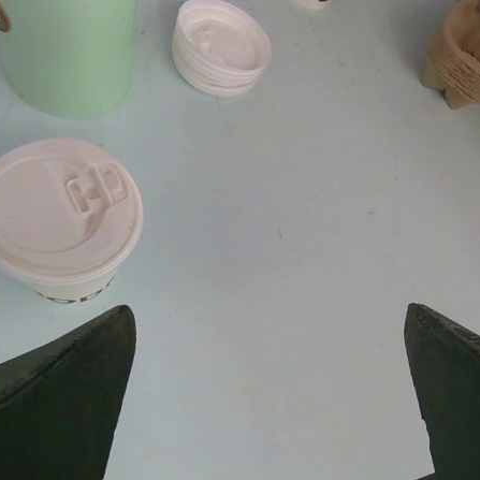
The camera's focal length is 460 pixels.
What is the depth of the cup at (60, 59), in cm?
34.5
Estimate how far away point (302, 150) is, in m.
0.469
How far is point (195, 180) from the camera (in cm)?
41.8
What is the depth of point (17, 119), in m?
0.381
